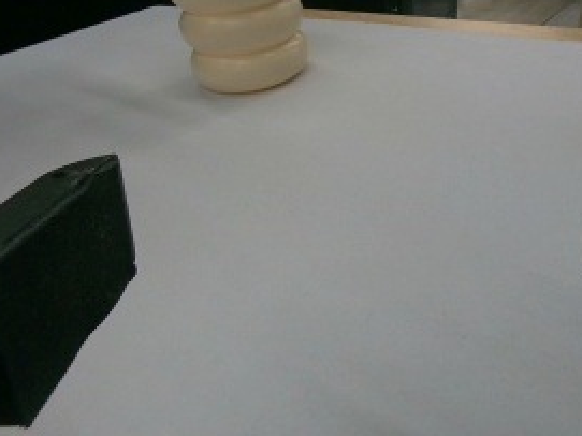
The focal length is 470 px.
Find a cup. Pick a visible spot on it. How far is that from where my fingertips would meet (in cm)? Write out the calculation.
Where the fingertips would meet: at (364, 205), depth ≈ 11.2 cm
Cup: at (241, 22), depth ≈ 35.2 cm
Ahead = object depth - fingertip depth = 35.2 - 11.2 = 24.0 cm
Right of the fingertips ≈ -7.4 cm
Down from the fingertips ≈ -12.4 cm
Distance = √(ahead² + right² + down²) = √(24.0² + (-7.4)² + (-12.4)²) = 28.0 cm
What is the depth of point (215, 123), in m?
0.347
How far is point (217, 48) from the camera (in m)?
0.363
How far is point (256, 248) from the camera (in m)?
0.224
